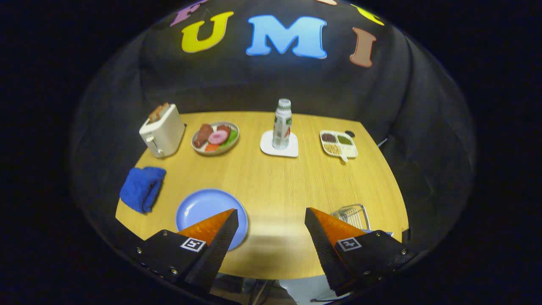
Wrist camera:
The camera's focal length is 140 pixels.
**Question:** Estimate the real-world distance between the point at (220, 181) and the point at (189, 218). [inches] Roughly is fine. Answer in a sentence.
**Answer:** The estimated distance from the point at (189, 218) to the point at (220, 181) is 6 in.

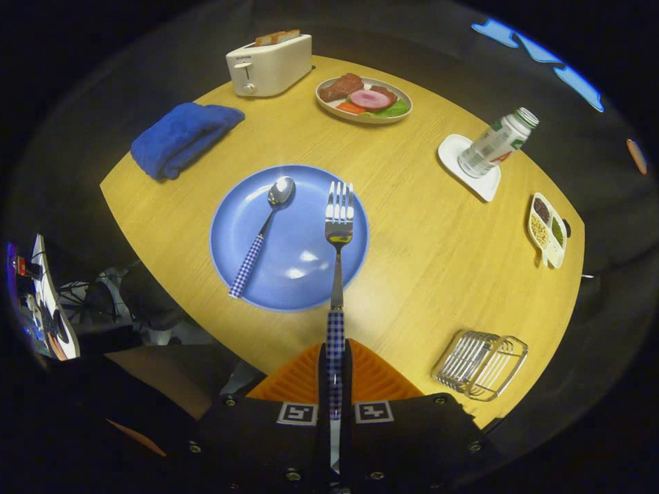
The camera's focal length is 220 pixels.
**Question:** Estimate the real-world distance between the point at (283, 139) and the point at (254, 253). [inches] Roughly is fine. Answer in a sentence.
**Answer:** The estimated distance from the point at (254, 253) to the point at (283, 139) is 9 in.

